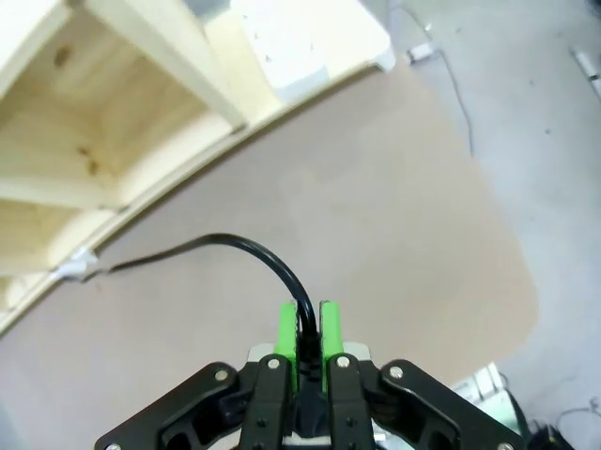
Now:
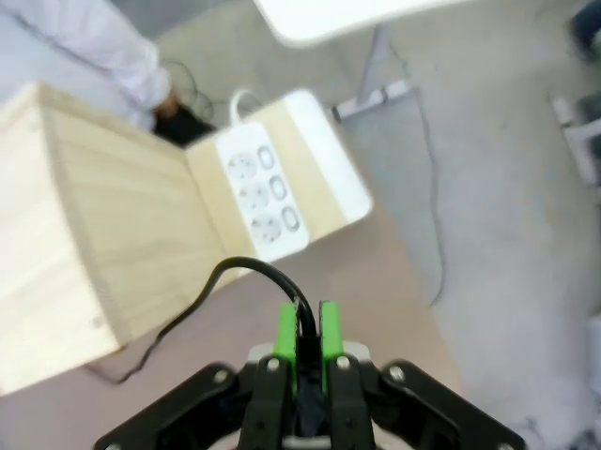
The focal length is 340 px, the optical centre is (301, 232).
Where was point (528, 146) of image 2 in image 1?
[559, 99]
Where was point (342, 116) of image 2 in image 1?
hidden
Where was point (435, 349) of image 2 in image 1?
[492, 214]
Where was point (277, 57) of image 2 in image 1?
hidden
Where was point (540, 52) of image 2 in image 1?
[556, 11]
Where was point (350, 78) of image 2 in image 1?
hidden
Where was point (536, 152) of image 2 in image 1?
[569, 104]
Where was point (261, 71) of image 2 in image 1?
hidden
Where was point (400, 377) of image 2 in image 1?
on the gripper
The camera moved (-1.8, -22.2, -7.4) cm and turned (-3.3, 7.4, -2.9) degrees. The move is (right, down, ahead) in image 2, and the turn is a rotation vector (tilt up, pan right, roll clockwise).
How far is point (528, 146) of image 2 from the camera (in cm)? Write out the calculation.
Same point in image 1: (559, 99)
Lens distortion: too large to triangulate
Depth ≈ 138.1 cm
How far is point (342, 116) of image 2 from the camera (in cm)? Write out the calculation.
Same point in image 1: hidden, so can't triangulate
Depth ≈ 141.9 cm
